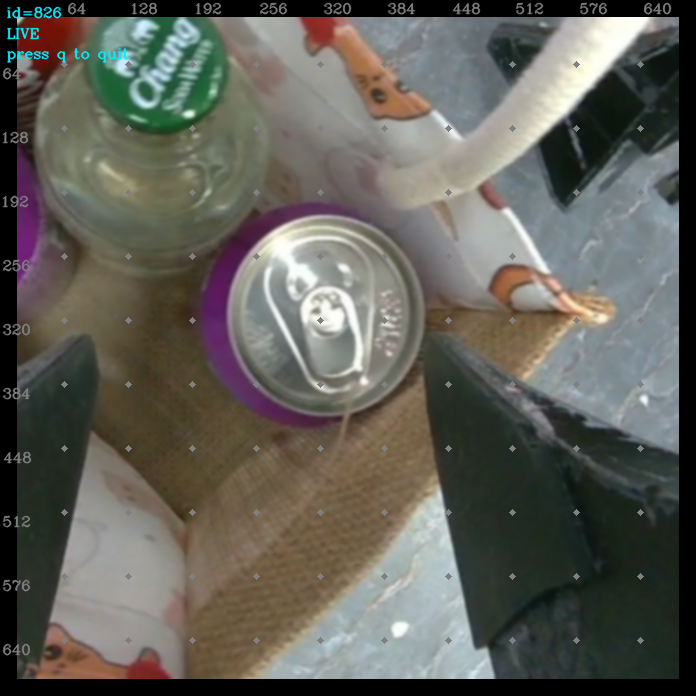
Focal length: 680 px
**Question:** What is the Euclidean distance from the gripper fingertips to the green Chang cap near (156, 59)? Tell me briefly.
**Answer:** The green Chang cap near (156, 59) sits 6.5 centimetres from the gripper's fingertips.

